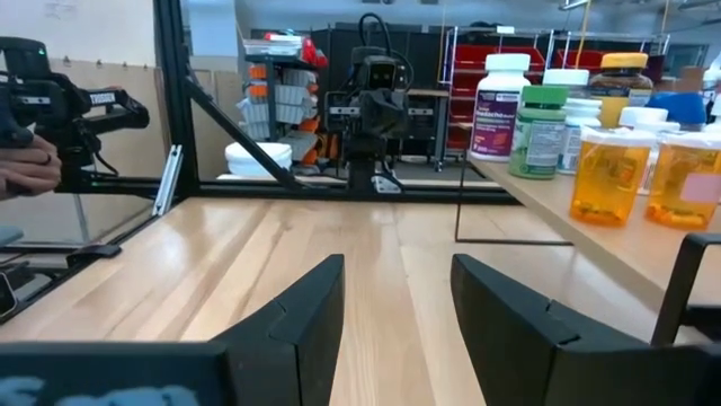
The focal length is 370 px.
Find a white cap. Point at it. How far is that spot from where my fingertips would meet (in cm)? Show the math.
Where the fingertips would meet: at (397, 267), depth ≈ 10.9 cm
White cap: at (499, 61), depth ≈ 44.0 cm
Ahead = object depth - fingertip depth = 44.0 - 10.9 = 33.1 cm
Right of the fingertips ≈ 15.6 cm
Down from the fingertips ≈ -19.3 cm
Total distance = √(ahead² + right² + down²) = √(33.1² + 15.6² + (-19.3)²) = 41.4 cm
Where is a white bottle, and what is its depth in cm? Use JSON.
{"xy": [581, 108], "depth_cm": 39.5}
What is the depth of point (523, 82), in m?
0.43
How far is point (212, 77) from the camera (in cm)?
367.0
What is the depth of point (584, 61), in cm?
411.5
